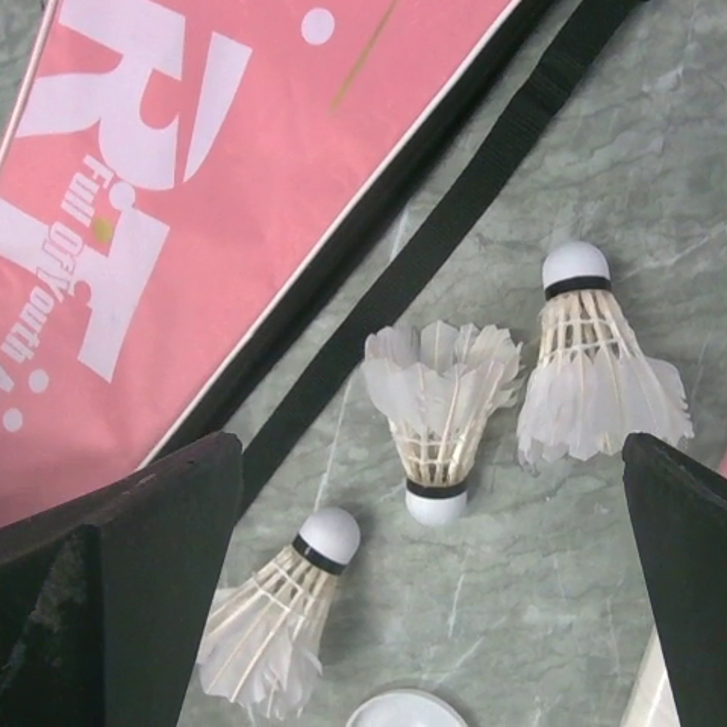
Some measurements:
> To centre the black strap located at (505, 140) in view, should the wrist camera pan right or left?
right
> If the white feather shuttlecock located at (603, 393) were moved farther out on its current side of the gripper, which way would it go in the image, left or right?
right
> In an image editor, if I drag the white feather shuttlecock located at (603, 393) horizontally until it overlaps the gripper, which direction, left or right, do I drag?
left
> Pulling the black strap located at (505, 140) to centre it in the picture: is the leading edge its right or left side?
left
